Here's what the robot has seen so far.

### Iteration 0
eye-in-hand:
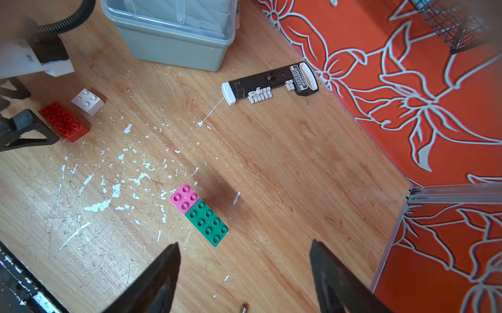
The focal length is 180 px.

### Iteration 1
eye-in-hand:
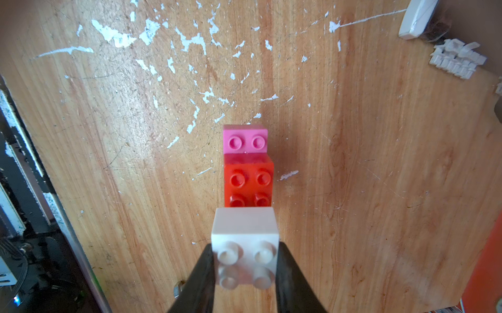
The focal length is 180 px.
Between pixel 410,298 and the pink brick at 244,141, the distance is 536 millimetres.
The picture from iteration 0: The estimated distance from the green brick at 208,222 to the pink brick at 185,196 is 49 millimetres.
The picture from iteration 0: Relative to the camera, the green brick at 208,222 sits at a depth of 261 millimetres.
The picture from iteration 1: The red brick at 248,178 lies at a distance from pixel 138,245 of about 234 millimetres.
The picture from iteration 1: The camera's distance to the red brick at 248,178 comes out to 115 millimetres.
